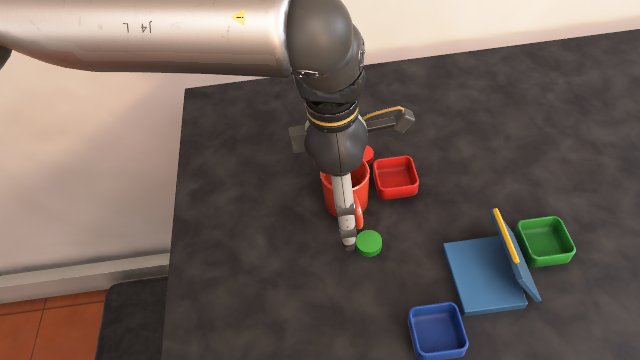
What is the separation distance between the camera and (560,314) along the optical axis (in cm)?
60.7

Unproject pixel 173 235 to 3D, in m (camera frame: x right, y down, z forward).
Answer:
(-0.215, 0.081, 0.722)

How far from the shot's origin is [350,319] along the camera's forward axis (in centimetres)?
62.3

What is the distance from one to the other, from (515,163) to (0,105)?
1.008m

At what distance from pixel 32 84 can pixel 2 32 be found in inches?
29.16

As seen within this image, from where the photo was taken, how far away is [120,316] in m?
1.373

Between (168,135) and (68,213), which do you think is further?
(68,213)

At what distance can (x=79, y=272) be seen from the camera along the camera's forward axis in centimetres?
147.1

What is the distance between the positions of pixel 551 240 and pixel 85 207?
44.82 inches

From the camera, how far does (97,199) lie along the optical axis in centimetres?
129.1

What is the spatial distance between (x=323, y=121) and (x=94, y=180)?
0.905 m

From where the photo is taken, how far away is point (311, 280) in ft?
2.166

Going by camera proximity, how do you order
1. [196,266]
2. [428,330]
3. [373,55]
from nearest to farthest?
1. [428,330]
2. [196,266]
3. [373,55]

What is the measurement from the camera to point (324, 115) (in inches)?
20.62

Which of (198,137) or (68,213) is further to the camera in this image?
(68,213)

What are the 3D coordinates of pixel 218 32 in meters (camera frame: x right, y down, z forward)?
(-0.077, -0.111, 0.371)

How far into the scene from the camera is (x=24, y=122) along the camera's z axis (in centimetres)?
106.3

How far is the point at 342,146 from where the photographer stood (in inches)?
21.67

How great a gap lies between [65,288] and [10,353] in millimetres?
224

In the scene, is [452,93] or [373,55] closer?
[452,93]

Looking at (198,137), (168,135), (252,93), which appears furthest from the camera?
(168,135)

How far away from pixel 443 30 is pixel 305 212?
1.710ft

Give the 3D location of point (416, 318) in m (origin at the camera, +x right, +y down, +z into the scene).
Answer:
(0.120, 0.173, 0.613)
